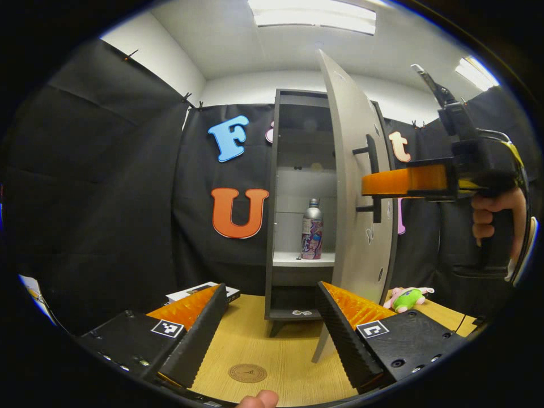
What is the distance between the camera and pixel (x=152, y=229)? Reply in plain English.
Pixel (x=152, y=229) appears at a camera distance of 0.767 meters.
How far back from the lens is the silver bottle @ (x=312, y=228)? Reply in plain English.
From where the picture was taken, the silver bottle @ (x=312, y=228) is about 0.502 meters away.
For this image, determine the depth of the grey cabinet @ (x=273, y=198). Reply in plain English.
In camera coordinates, the grey cabinet @ (x=273, y=198) has a depth of 0.481 meters.
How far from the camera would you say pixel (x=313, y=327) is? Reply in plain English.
The range from the camera to pixel (x=313, y=327) is 0.508 meters.
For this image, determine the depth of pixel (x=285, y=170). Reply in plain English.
Pixel (x=285, y=170) appears at a camera distance of 0.774 meters.
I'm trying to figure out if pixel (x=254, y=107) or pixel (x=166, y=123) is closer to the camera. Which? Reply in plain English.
Of pixel (x=254, y=107) and pixel (x=166, y=123), the camera is closer to pixel (x=166, y=123).
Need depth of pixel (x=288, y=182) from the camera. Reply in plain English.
From the lens, pixel (x=288, y=182) is about 0.764 meters away.
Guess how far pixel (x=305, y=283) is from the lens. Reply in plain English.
The estimated depth of pixel (x=305, y=283) from the camera is 0.684 meters.
